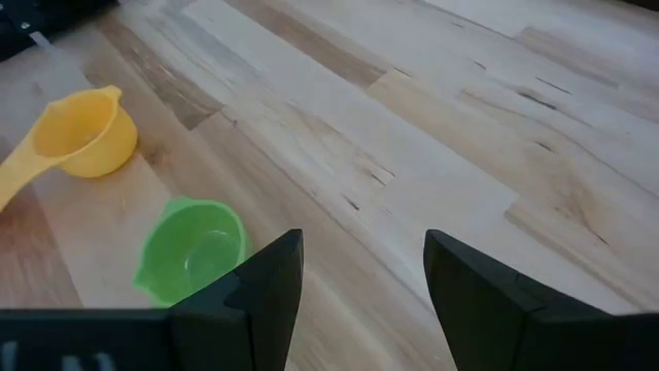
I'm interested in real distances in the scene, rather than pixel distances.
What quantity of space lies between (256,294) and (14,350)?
0.116 feet

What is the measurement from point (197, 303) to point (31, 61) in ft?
1.660

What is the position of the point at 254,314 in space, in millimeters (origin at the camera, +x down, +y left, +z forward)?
(23, 14, 60)

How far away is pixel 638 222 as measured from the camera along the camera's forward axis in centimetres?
20.3

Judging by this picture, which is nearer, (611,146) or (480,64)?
(611,146)

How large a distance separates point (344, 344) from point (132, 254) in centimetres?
16.7

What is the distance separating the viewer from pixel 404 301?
0.656ft

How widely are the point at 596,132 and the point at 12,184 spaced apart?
42.6 centimetres

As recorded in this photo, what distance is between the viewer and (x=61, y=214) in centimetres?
27.1

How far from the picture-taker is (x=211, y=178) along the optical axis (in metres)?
0.268

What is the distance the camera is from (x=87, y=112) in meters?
0.287

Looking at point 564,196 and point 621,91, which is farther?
point 621,91

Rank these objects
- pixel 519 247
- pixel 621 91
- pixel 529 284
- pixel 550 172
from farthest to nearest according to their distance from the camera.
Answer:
pixel 621 91, pixel 550 172, pixel 519 247, pixel 529 284

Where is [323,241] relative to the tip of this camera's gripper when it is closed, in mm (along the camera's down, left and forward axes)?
(17, 18, 117)

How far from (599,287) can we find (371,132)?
17.7 cm

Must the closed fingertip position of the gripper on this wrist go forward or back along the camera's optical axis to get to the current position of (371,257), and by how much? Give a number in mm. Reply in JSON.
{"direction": "forward", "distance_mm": 107}

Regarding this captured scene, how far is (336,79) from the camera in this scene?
0.304 meters

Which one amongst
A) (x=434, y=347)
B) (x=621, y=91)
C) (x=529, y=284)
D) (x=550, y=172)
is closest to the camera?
(x=529, y=284)

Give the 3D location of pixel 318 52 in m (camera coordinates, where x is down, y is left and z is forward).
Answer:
(-0.135, 0.015, 0.328)

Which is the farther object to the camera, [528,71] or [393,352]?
[528,71]

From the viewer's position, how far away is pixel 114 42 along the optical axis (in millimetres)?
391

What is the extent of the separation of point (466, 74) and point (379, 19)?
116mm

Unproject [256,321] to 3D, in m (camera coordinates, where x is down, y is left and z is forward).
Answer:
(0.024, 0.014, 0.062)

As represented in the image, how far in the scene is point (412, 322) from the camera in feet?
0.635

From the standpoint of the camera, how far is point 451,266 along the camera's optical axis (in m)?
0.085

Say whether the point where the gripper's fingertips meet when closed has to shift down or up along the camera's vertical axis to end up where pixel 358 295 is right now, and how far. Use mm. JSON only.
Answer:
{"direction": "down", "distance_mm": 47}

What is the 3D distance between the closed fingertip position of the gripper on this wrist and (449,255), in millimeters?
30
